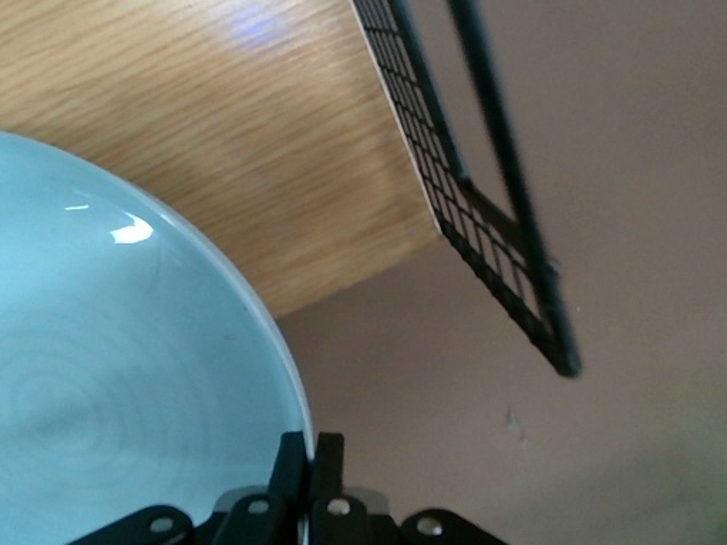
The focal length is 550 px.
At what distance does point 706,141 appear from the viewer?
373 mm

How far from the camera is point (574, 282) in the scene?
40.6 centimetres

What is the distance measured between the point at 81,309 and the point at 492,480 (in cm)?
41.9

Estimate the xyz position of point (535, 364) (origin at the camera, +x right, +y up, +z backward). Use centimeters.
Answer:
(13.4, -7.2, -43.2)

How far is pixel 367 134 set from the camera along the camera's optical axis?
0.177 m

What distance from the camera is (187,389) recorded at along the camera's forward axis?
0.497 ft

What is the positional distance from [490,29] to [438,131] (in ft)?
0.712

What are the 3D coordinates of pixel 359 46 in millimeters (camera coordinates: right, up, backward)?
(-1, 68, -166)

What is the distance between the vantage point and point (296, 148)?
0.176m

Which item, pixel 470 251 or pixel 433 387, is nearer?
pixel 470 251

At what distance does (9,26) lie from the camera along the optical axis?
0.488ft

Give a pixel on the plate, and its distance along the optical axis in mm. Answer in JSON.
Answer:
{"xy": [64, 394], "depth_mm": 155}

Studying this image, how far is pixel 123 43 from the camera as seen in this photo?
155 millimetres

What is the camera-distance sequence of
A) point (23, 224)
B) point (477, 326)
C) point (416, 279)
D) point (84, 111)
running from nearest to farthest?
point (23, 224) → point (84, 111) → point (416, 279) → point (477, 326)

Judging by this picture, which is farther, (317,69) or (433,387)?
(433,387)

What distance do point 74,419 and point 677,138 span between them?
38.6 cm

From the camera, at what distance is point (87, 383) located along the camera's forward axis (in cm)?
15.3

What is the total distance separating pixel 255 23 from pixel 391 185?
0.066 meters
